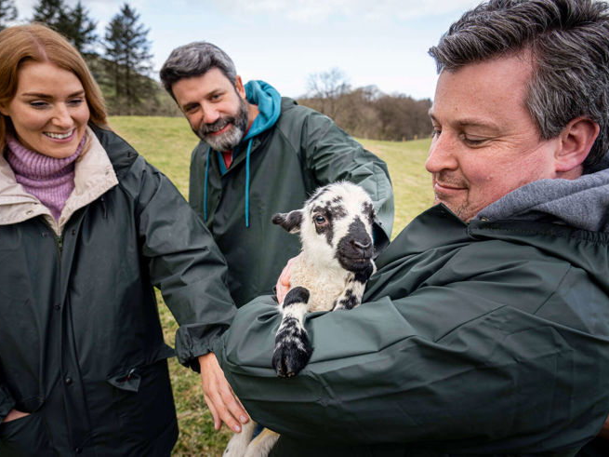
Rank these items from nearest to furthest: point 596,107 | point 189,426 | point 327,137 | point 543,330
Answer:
point 543,330 < point 596,107 < point 327,137 < point 189,426

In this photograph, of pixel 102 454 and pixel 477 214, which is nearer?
pixel 477 214

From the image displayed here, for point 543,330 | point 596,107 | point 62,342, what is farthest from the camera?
point 62,342

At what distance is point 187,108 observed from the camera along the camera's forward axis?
376 cm

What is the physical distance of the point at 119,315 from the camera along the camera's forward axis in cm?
246

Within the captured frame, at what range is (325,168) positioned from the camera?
3.37 meters

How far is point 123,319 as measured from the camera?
2.48m

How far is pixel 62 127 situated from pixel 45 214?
63cm

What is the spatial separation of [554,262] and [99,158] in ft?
8.91

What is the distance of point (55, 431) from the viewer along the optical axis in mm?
2403

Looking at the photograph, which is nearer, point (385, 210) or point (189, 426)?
point (385, 210)

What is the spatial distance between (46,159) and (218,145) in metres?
1.46

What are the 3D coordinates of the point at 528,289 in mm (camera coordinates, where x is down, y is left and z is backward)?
(212, -774, -1238)

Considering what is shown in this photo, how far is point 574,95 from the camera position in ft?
4.81

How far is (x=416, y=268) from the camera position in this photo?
5.60ft

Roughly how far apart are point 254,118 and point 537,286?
3311mm

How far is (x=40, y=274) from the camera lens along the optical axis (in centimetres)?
230

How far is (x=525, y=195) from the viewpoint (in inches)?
55.8

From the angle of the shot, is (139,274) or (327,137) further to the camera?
(327,137)

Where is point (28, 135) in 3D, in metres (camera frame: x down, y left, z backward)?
(-0.66, 1.96, -2.48)

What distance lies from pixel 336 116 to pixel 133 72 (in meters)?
29.6

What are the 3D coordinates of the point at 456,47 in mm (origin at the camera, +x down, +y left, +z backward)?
(-759, -637, -1501)

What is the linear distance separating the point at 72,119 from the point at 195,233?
1.21 m
